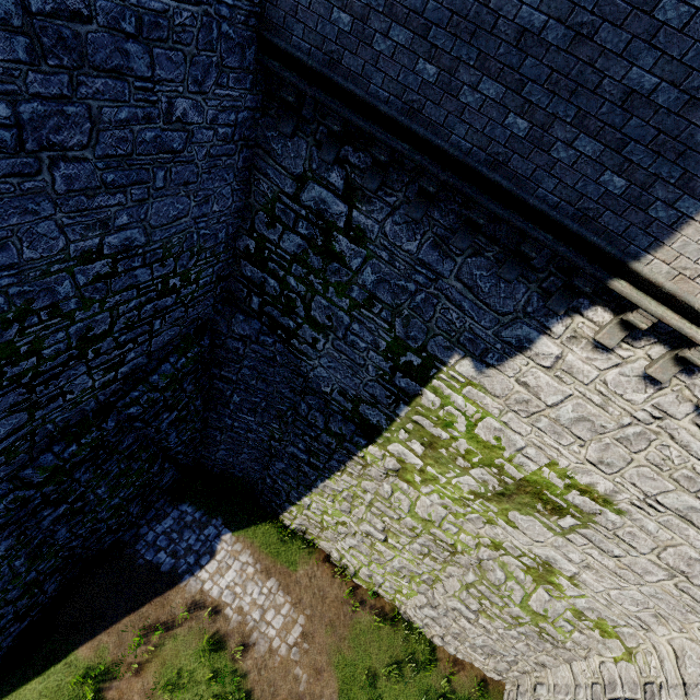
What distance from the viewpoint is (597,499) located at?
312 inches

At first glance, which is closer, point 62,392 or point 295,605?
point 62,392

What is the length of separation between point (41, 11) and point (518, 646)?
17.6m

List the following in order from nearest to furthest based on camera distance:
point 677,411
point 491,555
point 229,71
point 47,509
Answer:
point 229,71, point 677,411, point 47,509, point 491,555

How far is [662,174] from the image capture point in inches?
175

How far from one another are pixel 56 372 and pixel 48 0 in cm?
556

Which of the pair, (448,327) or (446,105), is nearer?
(446,105)

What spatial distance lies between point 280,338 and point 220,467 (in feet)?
21.0

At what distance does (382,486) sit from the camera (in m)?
11.0

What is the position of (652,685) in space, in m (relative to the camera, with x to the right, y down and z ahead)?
(7.77, 8.61, 8.99)

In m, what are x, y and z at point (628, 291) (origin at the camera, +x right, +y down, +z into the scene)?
(4.21, -0.89, 5.30)

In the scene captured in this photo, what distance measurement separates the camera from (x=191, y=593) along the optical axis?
1095cm

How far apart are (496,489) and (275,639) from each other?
27.7 ft

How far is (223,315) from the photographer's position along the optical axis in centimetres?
1016

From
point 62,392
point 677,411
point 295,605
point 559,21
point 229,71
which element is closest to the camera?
point 559,21

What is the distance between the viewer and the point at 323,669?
11.0 metres

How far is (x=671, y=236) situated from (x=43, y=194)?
833cm

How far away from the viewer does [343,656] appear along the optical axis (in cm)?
1137

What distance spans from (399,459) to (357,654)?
6.99 m

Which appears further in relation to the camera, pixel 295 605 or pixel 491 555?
pixel 295 605

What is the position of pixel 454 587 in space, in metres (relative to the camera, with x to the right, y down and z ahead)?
(3.39, 7.73, 11.38)

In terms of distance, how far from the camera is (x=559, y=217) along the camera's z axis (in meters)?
5.11

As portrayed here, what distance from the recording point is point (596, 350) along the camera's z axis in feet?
20.8
